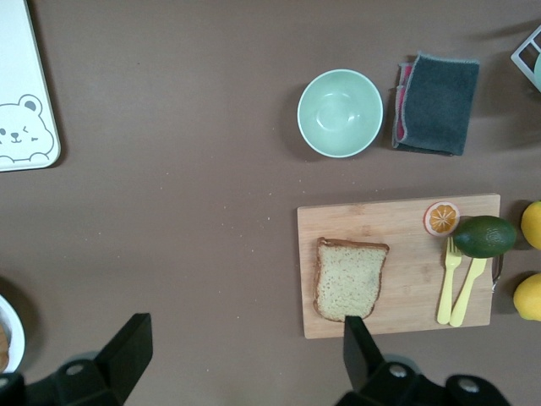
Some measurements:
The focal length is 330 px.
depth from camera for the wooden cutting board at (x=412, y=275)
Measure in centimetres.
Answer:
Maybe 55.6 centimetres.
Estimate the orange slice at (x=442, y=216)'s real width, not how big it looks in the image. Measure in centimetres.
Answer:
Best guess: 5.5 centimetres.
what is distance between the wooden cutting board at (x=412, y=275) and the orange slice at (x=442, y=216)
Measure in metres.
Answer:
Close to 0.112 metres.
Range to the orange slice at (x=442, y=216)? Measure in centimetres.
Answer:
It's about 52.8 centimetres away.
